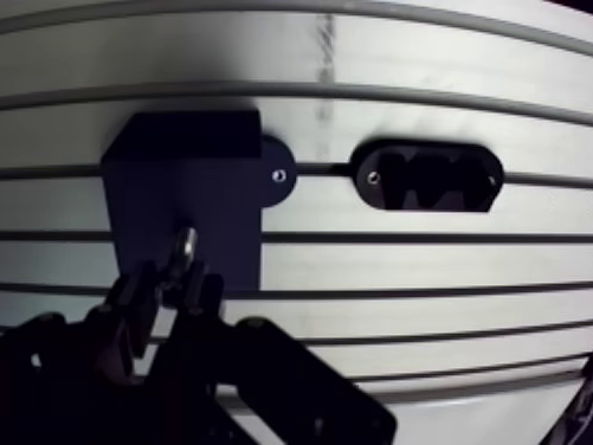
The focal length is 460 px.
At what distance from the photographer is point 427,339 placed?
1.212 feet

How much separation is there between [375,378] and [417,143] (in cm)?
22.5

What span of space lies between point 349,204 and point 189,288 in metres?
0.161

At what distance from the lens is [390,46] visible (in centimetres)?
24.1

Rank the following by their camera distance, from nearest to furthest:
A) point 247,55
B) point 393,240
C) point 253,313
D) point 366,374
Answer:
point 247,55, point 393,240, point 253,313, point 366,374

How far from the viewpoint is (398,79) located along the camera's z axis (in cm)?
25.2

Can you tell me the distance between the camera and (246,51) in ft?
0.779

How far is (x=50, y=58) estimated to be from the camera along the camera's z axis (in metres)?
0.225

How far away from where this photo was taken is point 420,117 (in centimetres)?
26.6

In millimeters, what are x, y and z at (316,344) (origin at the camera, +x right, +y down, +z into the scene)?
(17, 99, 361)

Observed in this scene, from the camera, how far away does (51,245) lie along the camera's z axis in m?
0.291

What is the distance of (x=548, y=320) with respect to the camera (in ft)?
1.221

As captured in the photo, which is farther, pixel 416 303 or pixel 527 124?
pixel 416 303

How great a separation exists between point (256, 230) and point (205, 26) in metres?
0.115

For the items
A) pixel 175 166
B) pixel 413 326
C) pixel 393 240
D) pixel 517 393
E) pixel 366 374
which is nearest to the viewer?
pixel 175 166

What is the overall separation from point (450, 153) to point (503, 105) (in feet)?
0.173

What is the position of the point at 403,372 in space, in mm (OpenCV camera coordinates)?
(98, 133, 386)

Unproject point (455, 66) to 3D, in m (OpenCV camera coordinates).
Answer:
(0.096, -0.093, 0.250)

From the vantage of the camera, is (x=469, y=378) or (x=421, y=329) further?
(x=469, y=378)

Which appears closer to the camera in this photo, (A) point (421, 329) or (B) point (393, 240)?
(B) point (393, 240)

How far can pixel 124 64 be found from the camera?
233 mm

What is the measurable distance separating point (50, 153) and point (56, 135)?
1.4 cm

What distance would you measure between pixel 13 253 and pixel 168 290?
19.8 cm
